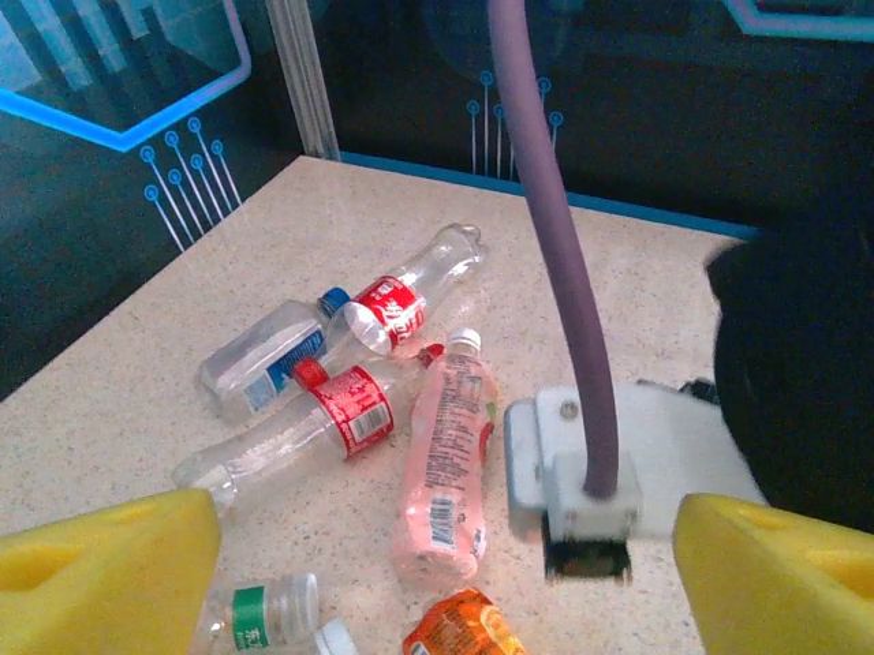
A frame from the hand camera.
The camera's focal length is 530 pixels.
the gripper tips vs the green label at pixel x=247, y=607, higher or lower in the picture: Higher.
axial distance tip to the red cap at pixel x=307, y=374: 0.318 m.
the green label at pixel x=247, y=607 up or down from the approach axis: Down.
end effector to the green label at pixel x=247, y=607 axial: 0.141 m.
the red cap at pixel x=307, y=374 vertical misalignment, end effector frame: 0.171 m down.
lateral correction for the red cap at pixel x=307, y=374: Left.
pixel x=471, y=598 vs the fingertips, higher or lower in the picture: Lower.
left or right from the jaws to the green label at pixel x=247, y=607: Left.
